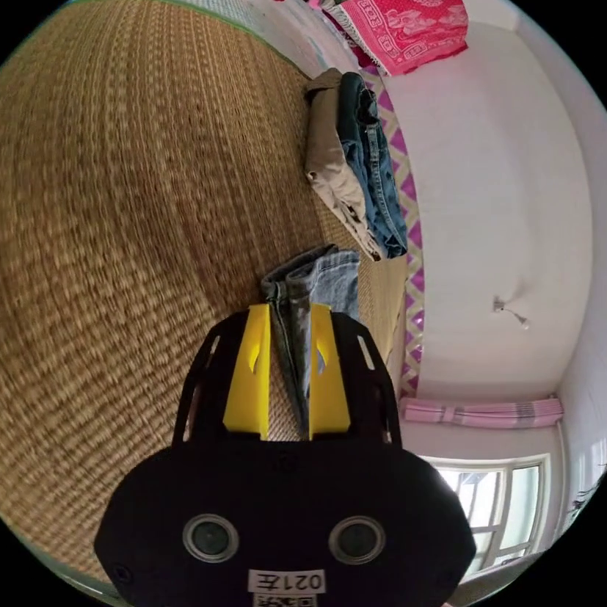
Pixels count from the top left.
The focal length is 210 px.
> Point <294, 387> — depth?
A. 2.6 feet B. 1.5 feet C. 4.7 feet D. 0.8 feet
D
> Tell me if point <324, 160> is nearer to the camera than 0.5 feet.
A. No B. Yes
A
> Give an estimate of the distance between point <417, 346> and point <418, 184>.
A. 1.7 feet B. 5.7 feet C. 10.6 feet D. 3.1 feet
B
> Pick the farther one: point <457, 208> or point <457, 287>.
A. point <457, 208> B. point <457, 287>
B
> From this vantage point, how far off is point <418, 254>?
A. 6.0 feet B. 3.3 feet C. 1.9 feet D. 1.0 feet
A
